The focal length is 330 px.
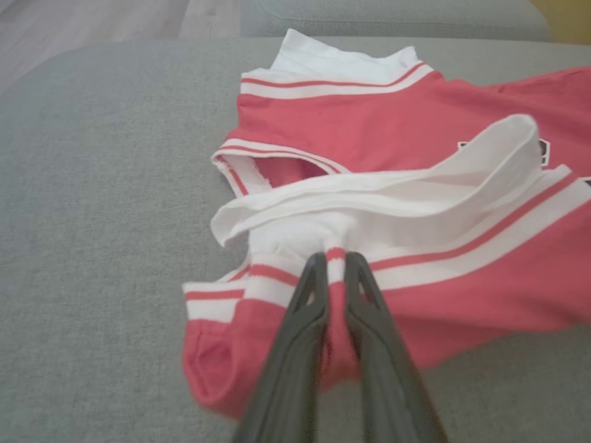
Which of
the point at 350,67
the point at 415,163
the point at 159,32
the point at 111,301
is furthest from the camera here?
the point at 159,32

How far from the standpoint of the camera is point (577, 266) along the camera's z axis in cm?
10.9

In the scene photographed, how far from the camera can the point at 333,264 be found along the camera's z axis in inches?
3.79

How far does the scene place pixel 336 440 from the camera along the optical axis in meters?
0.139

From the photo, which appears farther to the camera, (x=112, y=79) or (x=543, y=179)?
(x=112, y=79)

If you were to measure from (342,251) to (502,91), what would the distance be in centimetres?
25.2

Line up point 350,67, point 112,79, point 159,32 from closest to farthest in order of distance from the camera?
point 350,67 → point 112,79 → point 159,32

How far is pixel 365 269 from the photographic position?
0.092 m

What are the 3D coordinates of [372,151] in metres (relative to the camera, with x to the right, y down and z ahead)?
(0.050, -0.046, 0.209)

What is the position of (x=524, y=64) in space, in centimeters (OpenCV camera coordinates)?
(24.6, -17.1, 32.6)

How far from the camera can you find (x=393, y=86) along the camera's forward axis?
264mm

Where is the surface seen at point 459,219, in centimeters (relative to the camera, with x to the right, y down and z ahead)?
(6.0, -0.1, 11.3)

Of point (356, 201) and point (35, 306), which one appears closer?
point (356, 201)

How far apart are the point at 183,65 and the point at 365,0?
357mm

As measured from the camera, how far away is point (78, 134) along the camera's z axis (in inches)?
10.43

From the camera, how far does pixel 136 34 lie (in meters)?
1.203

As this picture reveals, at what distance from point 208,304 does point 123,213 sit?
0.124 m

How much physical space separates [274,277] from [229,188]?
4.95 inches

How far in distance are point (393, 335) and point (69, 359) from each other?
16.2 centimetres

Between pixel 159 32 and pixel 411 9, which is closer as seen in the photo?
pixel 411 9

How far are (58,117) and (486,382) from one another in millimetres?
355

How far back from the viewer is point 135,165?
0.237m

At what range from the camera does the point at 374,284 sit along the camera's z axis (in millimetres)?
87
